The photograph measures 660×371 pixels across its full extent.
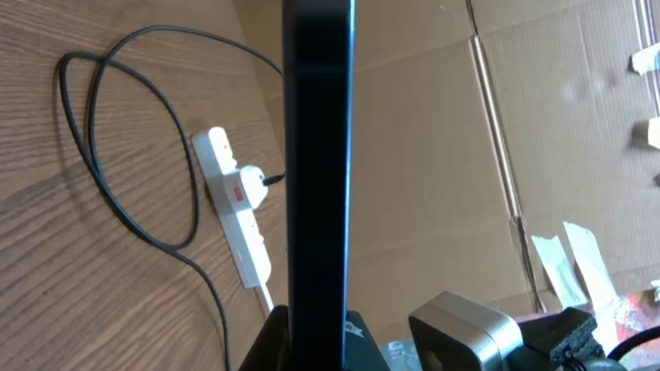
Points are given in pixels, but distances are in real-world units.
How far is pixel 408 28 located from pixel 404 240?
43.8 centimetres

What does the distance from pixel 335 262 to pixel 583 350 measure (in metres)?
0.149

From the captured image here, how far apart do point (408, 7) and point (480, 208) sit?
1.425 feet

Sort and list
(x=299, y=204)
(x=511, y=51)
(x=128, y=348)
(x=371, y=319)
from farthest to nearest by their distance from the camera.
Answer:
(x=371, y=319), (x=511, y=51), (x=128, y=348), (x=299, y=204)

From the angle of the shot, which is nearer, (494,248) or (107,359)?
(107,359)

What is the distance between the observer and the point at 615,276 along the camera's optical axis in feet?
3.021

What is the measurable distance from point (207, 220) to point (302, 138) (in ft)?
1.518

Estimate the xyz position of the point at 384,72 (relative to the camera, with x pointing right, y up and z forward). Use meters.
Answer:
(0.109, 0.227, 0.868)

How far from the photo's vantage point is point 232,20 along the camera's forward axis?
827mm

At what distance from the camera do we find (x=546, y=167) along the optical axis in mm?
885

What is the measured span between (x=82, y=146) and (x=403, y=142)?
671mm

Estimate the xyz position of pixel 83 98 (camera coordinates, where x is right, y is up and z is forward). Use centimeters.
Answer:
(-19.8, 7.0, 34.1)

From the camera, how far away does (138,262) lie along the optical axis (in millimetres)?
357

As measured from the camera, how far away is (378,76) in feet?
2.859

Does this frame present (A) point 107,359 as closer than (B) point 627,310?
Yes

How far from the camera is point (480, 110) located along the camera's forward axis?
87.0cm

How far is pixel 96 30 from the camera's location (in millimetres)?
384

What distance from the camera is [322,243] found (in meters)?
0.066

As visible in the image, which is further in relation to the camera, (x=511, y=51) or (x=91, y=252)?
(x=511, y=51)

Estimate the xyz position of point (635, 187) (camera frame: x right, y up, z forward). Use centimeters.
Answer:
(61.9, -0.4, 88.0)

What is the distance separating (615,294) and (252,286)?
80.4cm

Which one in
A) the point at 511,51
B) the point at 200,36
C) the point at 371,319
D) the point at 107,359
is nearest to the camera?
the point at 107,359

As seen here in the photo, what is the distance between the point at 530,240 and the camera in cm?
91.9
